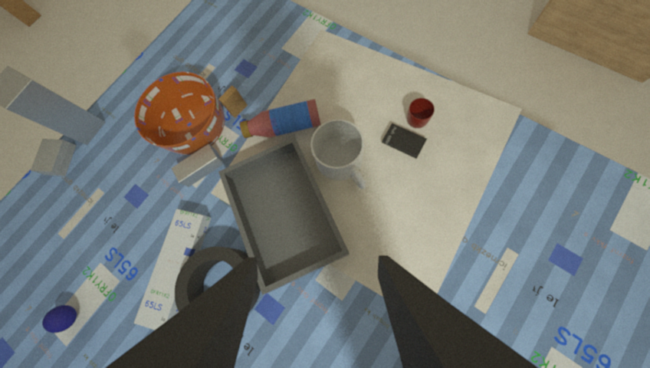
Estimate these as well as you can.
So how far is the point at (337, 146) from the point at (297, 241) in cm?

18

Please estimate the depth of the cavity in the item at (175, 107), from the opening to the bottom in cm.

6

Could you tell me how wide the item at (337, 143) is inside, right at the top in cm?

8

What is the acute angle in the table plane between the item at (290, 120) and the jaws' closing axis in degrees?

11

